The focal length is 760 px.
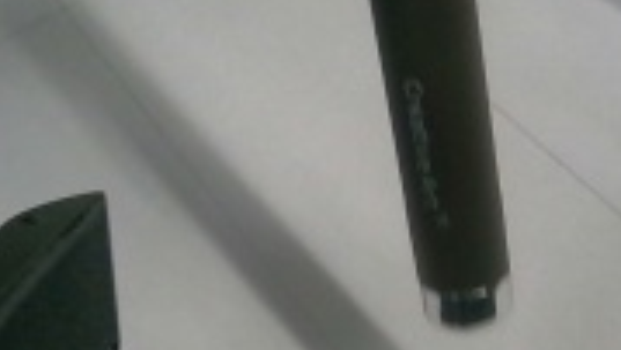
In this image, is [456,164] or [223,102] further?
[223,102]

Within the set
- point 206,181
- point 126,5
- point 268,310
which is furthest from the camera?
point 126,5

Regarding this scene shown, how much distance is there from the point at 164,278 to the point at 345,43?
0.107 metres

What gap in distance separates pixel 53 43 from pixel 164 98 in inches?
2.09

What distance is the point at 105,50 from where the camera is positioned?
277mm

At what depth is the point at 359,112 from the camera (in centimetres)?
25.2

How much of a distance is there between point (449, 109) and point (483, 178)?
15 mm

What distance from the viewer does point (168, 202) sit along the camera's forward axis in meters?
0.237

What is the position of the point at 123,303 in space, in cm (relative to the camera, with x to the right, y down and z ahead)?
(-5.4, 3.7, 21.8)

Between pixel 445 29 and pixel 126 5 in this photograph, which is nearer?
pixel 445 29

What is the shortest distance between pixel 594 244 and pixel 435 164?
104mm

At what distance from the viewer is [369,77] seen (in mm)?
260

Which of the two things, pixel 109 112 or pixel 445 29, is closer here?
pixel 445 29

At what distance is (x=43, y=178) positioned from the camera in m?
0.246

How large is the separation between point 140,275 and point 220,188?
37mm

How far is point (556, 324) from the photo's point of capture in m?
0.203

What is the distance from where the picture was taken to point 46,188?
244mm

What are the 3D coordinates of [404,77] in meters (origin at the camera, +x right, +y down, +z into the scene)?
(0.016, -0.017, 0.131)

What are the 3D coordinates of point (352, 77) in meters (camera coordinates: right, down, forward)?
(0.015, -0.033, 0.261)

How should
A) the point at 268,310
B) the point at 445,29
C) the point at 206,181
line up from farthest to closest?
the point at 206,181
the point at 268,310
the point at 445,29

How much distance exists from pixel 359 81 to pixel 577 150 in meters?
0.076

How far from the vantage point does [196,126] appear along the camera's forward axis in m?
0.253

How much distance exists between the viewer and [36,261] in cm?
8.3
